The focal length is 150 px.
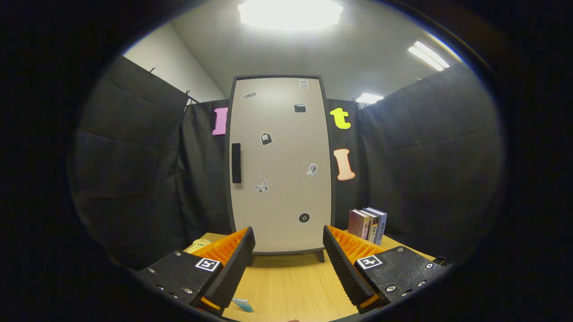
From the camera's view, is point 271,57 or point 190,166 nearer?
point 190,166

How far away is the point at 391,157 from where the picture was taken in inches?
37.33

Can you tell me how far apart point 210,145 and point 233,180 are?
2.987 ft

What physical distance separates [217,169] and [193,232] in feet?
2.166

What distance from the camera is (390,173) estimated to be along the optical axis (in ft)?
3.117

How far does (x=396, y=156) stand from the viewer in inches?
35.15

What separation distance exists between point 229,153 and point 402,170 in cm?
108.6

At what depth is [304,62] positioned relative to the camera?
73.34 inches

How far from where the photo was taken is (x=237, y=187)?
44.5cm

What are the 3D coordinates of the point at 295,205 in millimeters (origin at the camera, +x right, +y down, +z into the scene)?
(16, 142, 460)

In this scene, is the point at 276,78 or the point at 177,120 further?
the point at 177,120

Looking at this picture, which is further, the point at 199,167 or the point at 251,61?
the point at 251,61

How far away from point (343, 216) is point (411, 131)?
3.206ft

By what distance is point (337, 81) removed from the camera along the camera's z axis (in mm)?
2346

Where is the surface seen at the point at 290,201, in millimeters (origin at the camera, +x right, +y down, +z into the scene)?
(1, 128, 459)

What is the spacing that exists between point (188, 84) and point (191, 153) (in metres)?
1.333

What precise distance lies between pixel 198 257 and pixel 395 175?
46.84 inches

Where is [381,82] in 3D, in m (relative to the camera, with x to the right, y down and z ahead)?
(1.863, -1.971, 2.079)

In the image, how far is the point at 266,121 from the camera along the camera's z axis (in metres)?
0.466

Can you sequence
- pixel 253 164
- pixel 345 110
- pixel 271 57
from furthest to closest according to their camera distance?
pixel 271 57 > pixel 345 110 > pixel 253 164

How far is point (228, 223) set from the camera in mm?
1001

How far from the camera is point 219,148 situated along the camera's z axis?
45.35 inches

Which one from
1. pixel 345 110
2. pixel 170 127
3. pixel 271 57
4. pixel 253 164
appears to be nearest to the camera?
pixel 253 164
